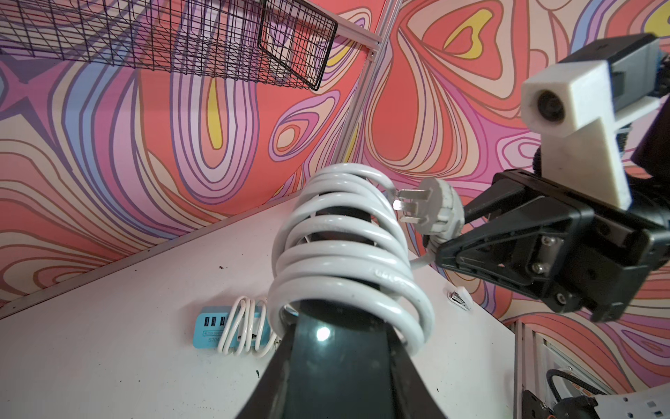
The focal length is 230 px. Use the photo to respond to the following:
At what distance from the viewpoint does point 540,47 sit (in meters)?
0.498

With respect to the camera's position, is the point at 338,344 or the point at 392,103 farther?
the point at 392,103

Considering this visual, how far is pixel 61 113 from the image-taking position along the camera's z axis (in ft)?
0.997

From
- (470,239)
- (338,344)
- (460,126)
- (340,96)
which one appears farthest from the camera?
(340,96)

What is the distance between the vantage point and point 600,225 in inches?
5.72

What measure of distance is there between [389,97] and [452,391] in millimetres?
703

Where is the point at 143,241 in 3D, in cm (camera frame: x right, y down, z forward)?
(-39.4, 6.7, 47.6)

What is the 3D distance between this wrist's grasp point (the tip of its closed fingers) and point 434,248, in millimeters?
110

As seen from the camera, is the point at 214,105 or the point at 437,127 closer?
the point at 214,105

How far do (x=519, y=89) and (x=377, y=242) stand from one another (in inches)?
25.53

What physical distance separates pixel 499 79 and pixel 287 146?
0.548 m

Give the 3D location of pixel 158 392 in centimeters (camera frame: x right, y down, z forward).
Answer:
(-24.3, 23.8, 31.9)

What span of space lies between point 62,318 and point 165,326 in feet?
0.441

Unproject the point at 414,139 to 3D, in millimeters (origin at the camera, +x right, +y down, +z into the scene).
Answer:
(234, -190, 706)

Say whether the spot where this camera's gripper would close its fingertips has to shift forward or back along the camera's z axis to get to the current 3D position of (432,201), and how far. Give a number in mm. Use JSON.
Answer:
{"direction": "forward", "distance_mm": 63}

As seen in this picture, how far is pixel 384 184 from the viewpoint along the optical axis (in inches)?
5.76

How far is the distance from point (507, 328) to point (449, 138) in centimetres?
51.0

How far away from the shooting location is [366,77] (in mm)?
725

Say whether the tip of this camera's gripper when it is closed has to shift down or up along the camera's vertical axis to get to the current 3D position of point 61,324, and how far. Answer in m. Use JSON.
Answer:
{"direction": "down", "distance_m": 0.110}

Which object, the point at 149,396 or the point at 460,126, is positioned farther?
the point at 460,126

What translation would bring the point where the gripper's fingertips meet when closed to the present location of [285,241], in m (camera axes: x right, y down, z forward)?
(-0.026, -0.034, 0.023)

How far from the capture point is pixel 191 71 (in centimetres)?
38.1

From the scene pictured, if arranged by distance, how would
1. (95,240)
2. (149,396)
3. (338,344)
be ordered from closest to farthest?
(338,344) < (149,396) < (95,240)

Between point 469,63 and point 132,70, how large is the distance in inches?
26.88

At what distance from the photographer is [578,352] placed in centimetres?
61.1

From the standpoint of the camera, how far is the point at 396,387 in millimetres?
65

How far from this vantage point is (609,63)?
0.121 m
